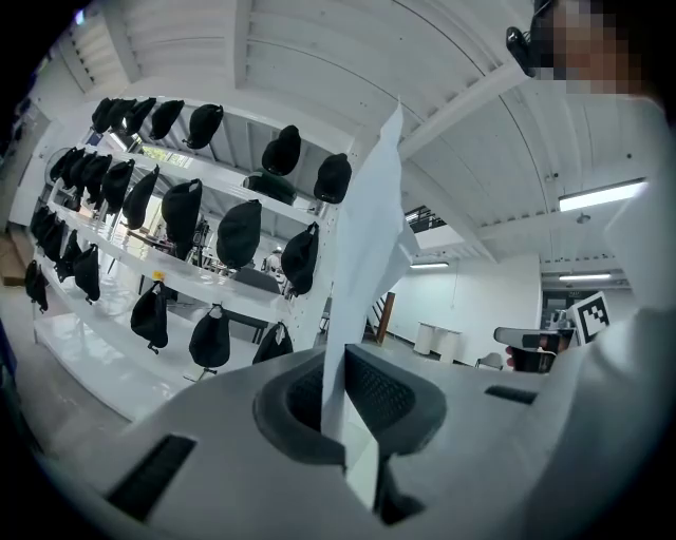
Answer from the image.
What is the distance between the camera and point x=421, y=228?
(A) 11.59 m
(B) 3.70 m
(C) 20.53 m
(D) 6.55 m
(B) 3.70 m
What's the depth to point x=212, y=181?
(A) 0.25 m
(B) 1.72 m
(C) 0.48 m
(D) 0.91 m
(C) 0.48 m
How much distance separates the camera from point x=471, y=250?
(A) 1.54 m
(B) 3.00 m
(B) 3.00 m
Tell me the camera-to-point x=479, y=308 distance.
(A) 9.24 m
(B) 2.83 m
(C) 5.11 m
(B) 2.83 m
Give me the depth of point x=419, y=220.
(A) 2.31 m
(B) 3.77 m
(B) 3.77 m
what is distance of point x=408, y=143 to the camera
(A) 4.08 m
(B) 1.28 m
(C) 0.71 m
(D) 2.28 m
(B) 1.28 m
